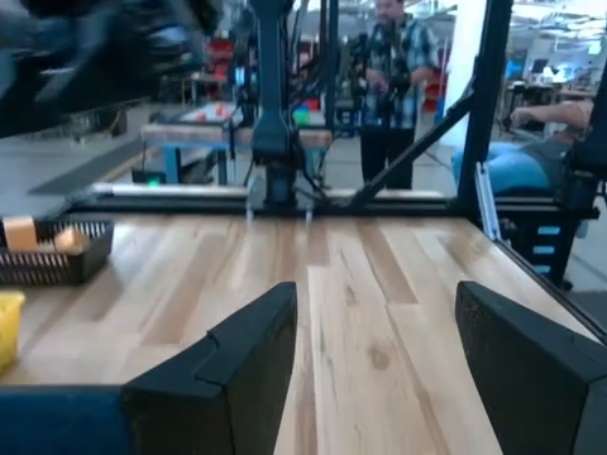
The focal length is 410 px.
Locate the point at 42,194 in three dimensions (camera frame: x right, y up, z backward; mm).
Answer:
(-1944, 250, -3260)

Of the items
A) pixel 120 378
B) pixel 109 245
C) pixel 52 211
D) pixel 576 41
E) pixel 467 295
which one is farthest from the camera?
pixel 576 41

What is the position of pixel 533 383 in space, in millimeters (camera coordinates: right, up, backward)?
(41, -28, -68)

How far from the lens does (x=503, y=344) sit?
0.078 metres

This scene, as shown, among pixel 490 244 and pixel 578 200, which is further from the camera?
pixel 578 200

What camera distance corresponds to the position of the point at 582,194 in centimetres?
75.1

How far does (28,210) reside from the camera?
2965mm

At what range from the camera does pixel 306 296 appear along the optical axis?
1.660ft

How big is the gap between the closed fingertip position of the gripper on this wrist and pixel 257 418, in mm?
47

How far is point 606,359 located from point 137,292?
20.54 inches

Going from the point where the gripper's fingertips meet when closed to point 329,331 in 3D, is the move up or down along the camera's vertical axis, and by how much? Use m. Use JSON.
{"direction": "down", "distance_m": 0.092}

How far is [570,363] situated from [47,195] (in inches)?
146.73

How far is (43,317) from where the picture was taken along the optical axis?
46.4 cm

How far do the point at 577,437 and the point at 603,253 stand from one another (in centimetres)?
322.5

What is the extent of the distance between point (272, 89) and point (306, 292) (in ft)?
1.132

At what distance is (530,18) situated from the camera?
11.749 ft

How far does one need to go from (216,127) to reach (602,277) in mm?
2348

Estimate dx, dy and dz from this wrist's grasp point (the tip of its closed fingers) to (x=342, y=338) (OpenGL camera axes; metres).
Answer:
(0.020, -0.097, -0.321)

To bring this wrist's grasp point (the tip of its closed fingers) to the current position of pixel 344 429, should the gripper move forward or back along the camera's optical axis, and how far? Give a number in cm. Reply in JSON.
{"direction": "forward", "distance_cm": 21.2}

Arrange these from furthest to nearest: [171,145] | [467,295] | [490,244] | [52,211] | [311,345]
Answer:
[171,145]
[52,211]
[490,244]
[311,345]
[467,295]

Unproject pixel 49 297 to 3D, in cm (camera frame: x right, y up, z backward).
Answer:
(-29.2, -8.2, -50.2)

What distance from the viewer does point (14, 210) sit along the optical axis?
296.1 cm

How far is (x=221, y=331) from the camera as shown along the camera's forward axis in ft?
0.254

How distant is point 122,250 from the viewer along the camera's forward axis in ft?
2.041

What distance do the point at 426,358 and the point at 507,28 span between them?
1.871ft

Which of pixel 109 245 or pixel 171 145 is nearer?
pixel 109 245
